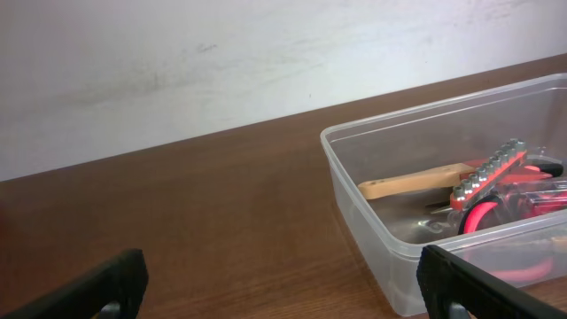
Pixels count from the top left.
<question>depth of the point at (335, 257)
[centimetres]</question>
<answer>Its depth is about 29.8cm.</answer>
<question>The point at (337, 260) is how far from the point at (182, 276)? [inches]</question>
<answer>Roughly 6.6in in a straight line.</answer>
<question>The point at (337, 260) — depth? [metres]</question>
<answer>Estimated at 0.294m.</answer>
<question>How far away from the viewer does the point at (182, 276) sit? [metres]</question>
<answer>Its depth is about 0.312m.</answer>
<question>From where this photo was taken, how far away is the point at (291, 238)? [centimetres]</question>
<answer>The depth is 33.0cm.</answer>
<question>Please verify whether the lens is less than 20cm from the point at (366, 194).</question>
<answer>no</answer>
